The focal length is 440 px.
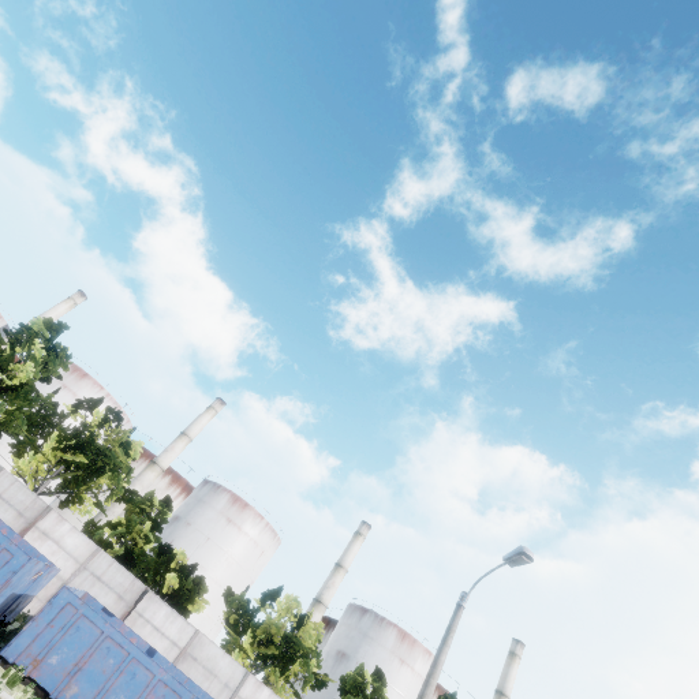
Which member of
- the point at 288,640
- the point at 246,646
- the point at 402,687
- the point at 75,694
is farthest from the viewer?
the point at 402,687

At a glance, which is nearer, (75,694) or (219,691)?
(75,694)

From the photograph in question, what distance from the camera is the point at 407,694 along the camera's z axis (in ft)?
150

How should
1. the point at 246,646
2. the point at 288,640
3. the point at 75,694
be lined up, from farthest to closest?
the point at 288,640 → the point at 246,646 → the point at 75,694

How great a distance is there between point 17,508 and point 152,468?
103 feet

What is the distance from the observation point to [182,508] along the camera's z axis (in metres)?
50.0

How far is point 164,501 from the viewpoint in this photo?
2738 cm

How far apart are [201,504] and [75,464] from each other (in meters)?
31.6

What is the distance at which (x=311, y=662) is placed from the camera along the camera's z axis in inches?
842

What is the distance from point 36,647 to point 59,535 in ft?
26.9

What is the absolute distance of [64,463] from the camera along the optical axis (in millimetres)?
20557

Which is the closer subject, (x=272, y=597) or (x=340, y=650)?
(x=272, y=597)

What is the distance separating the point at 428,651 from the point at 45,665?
49.5 metres

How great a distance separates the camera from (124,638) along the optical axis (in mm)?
11901

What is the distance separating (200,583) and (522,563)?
60.4 ft

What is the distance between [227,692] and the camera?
17464 mm

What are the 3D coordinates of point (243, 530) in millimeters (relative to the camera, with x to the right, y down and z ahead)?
(-12464, 21191, 48244)

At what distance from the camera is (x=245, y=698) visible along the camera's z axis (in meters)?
17.6

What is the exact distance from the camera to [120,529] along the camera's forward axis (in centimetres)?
2512

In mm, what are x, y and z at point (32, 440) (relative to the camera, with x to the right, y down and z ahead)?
(-17090, 4969, 21829)

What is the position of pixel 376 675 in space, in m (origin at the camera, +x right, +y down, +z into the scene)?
(1.44, 19.16, 24.34)

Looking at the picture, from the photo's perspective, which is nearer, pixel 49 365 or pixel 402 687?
pixel 49 365

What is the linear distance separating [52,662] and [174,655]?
7.69 meters
